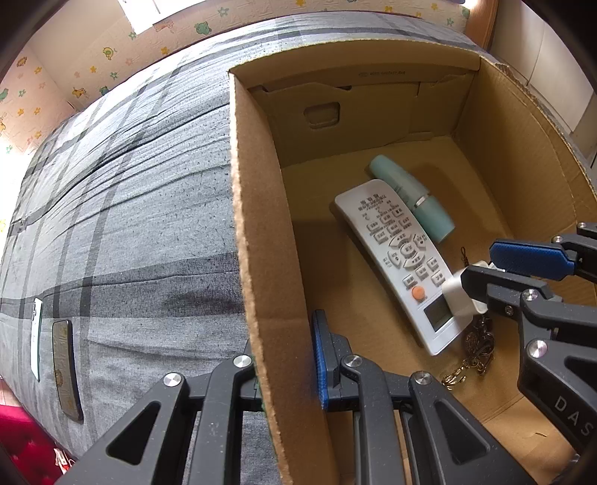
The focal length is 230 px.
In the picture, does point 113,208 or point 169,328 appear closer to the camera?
point 169,328

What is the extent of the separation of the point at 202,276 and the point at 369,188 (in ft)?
0.507

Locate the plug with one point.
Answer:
(460, 294)

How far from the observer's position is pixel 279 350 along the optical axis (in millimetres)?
68

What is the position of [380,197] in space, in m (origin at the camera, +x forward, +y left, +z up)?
(0.158, -0.063, 0.045)

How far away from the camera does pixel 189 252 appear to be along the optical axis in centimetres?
20.0

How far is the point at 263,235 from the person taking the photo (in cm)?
8.2

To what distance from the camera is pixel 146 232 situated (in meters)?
0.222

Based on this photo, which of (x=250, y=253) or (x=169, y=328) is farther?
(x=169, y=328)

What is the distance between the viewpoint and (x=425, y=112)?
0.529 feet

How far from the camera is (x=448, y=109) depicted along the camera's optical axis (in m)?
0.155

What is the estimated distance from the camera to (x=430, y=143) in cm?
19.2

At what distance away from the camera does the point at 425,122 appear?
6.86 inches

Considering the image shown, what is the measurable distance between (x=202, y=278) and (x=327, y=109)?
7.00 inches

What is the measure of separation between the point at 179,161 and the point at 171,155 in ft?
0.101

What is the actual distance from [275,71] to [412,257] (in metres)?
0.160

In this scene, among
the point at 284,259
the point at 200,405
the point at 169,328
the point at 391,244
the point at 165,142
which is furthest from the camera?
the point at 165,142

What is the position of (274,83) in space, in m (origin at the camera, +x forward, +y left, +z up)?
(0.129, 0.014, 0.124)
